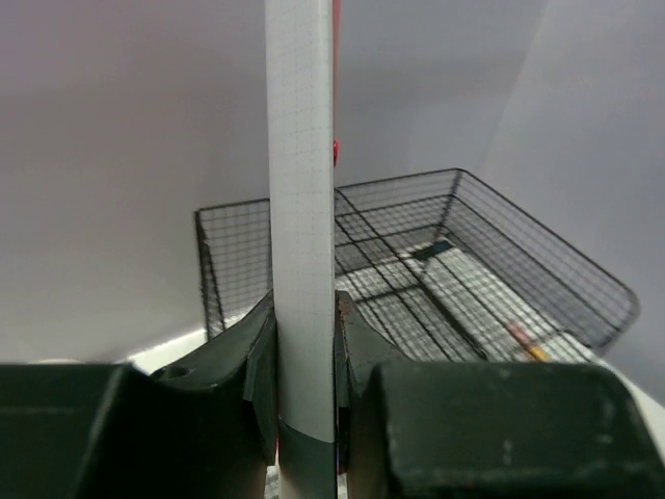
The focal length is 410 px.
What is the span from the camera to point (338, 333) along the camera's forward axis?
104 mm

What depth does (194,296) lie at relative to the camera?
0.609 m

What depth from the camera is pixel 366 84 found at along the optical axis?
557mm

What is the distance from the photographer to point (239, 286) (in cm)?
63.3

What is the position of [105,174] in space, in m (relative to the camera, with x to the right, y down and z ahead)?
(-0.232, -0.084, 0.429)

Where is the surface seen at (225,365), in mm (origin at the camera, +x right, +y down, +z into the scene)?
(-19, 22, 79)

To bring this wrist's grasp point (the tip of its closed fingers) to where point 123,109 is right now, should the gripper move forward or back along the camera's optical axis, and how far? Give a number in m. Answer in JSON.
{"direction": "forward", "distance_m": 0.252}

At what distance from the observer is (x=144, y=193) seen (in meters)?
0.467

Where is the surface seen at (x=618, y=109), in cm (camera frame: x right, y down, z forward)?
(45.2, -22.1, 62.0)

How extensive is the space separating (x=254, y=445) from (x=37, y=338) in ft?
1.769

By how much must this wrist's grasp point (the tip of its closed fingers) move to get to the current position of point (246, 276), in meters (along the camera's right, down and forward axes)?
(-0.115, 0.018, 0.480)

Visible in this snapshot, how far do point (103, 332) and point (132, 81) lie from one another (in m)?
0.336

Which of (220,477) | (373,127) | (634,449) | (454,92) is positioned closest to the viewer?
(634,449)

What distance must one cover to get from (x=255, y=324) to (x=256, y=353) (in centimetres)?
1.9

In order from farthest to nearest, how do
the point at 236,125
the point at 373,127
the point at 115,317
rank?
the point at 373,127, the point at 115,317, the point at 236,125

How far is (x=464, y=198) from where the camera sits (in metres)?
0.895

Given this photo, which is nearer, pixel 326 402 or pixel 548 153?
pixel 326 402

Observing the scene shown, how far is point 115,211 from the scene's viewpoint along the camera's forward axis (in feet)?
1.506

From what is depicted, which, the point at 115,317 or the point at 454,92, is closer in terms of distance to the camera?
the point at 115,317

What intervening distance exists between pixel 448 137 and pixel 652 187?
319 mm

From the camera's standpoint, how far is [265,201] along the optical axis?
21.56 inches

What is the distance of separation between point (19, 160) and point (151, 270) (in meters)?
0.202

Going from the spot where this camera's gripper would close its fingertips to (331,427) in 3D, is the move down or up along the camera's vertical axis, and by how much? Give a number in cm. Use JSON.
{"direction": "down", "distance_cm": 2.8}

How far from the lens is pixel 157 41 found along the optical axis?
38.3 cm

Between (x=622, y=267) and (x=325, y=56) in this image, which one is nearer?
(x=325, y=56)

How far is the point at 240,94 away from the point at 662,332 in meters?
0.733

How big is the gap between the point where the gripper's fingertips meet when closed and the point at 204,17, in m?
0.364
